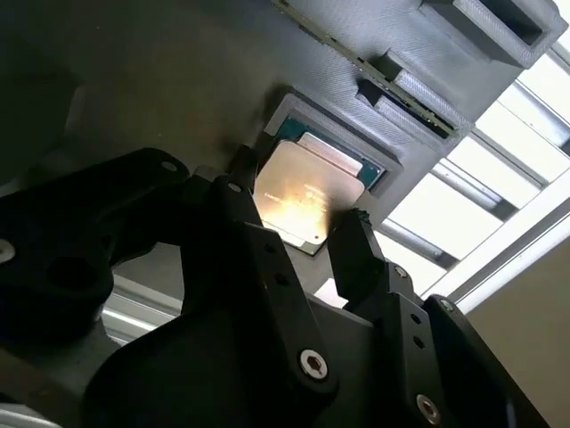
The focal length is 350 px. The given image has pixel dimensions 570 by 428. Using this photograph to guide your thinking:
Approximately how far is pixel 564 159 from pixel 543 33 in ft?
0.270

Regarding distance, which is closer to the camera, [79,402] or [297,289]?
[79,402]

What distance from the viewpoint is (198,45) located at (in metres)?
0.129

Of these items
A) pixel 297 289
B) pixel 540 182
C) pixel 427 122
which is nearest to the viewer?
pixel 297 289

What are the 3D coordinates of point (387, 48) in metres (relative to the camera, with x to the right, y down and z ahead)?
(0.038, -0.061, 0.129)

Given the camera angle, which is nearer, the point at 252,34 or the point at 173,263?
the point at 252,34

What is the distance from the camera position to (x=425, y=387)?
7.2 cm

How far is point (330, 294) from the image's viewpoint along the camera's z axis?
0.201 m

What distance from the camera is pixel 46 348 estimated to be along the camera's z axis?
0.191ft

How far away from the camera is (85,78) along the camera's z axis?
13.4cm

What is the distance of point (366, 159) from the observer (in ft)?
0.469

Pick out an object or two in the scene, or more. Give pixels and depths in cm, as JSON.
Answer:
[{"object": "cpu", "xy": [307, 192], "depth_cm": 14.6}]

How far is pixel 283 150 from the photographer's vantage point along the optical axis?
136 millimetres

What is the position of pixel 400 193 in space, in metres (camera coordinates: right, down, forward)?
(0.054, -0.009, 0.162)

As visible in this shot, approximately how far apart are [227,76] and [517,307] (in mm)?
248

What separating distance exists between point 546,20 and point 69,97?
16.7cm

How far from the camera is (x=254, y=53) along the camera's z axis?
0.428 feet

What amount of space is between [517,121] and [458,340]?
108 mm
